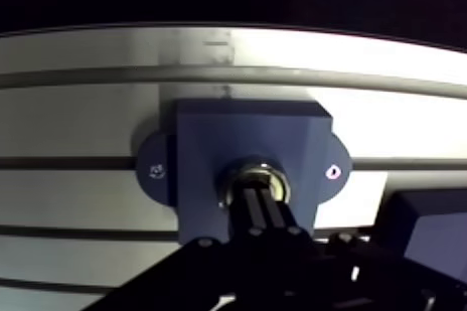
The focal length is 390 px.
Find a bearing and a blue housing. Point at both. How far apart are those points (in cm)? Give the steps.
Bearing: pixel (252, 171), depth: about 17.9 cm
Blue housing: pixel (242, 135), depth: about 17.9 cm
Gap across the image: about 1.8 cm
Depth gap = 17.9 - 17.9 = 0.0 cm
Distance = sqrt(gap across the image^2 + depth gap^2) = sqrt(1.8^2 + 0.0^2) = 1.8 cm
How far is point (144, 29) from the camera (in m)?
0.179
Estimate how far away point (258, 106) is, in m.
0.184
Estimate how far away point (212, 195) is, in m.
0.192
